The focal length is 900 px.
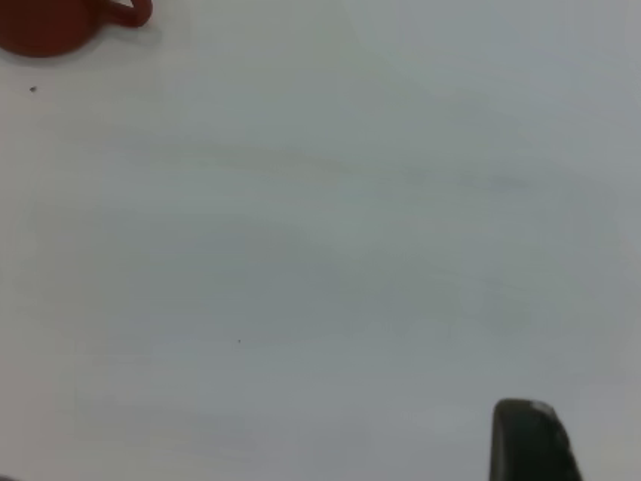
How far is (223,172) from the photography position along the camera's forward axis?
55.7 centimetres

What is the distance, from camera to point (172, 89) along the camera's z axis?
0.589 meters

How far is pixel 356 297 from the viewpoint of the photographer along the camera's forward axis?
51.3cm

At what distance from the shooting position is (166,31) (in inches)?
24.10

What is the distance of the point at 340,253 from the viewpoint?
0.527 m

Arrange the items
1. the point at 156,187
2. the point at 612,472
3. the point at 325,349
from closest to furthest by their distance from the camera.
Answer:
the point at 612,472
the point at 325,349
the point at 156,187

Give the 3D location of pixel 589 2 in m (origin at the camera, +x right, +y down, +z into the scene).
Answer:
(0.182, -0.161, 0.607)

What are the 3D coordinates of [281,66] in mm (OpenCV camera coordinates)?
(-26, -115, 594)

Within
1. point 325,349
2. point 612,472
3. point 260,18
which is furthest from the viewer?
point 260,18

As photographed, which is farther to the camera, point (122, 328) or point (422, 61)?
point (422, 61)

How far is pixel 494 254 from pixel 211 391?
0.178 m

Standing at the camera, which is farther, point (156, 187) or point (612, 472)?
point (156, 187)

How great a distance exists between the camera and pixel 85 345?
508 mm

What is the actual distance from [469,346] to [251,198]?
0.519ft

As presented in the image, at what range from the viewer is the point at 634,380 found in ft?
1.584

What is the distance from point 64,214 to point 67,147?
4.9 centimetres

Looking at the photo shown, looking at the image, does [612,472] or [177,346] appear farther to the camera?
[177,346]

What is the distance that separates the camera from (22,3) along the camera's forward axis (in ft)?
1.800

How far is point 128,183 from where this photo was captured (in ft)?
1.826

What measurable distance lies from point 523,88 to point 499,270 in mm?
132

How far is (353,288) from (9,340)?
19.5 cm

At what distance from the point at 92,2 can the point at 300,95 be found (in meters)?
0.144

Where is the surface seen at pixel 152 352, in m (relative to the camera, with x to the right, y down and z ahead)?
(-0.093, 0.062, 0.504)
